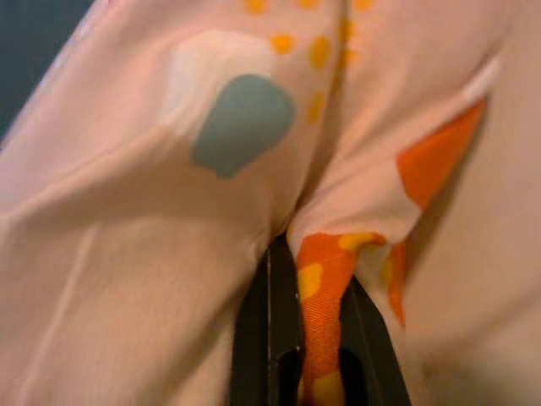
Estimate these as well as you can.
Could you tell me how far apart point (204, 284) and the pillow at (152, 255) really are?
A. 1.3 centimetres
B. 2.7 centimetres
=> A. 1.3 centimetres
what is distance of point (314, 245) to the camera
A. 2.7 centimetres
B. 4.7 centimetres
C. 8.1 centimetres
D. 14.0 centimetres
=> C. 8.1 centimetres
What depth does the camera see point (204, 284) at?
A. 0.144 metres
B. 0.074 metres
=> B. 0.074 metres
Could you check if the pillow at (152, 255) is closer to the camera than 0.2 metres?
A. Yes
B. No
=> A. Yes
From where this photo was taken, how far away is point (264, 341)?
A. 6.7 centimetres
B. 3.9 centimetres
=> A. 6.7 centimetres
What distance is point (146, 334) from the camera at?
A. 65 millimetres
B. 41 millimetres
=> A. 65 millimetres
